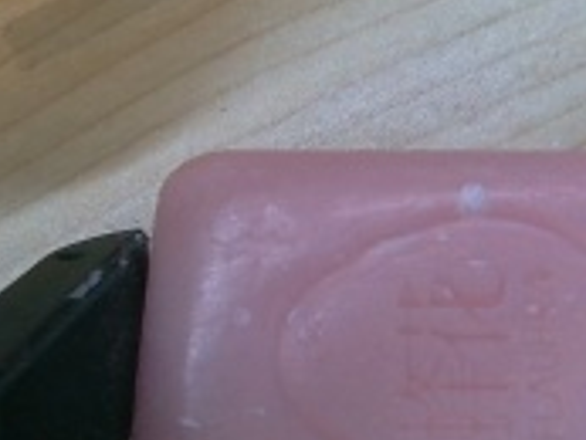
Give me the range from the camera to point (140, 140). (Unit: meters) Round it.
about 0.12 m
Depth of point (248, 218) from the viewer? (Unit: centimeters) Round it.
about 8 cm
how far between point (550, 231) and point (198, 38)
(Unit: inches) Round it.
about 3 in
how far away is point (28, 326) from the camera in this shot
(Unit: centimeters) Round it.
about 7 cm
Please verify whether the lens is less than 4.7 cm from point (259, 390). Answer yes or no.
no
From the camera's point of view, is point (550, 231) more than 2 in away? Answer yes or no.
yes
